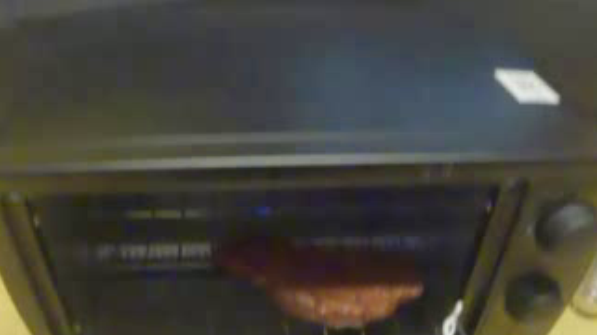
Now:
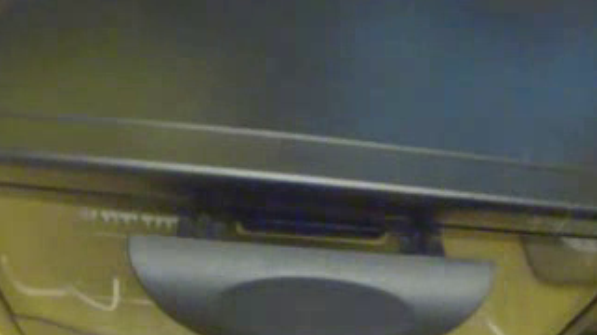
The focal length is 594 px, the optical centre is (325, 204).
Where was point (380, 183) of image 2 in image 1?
moved
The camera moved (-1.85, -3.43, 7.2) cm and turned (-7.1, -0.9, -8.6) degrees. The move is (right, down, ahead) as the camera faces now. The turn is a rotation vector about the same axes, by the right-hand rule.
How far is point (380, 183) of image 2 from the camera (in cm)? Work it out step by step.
Same point in image 1: it moved, so can't triangulate
Depth ≈ 16.4 cm
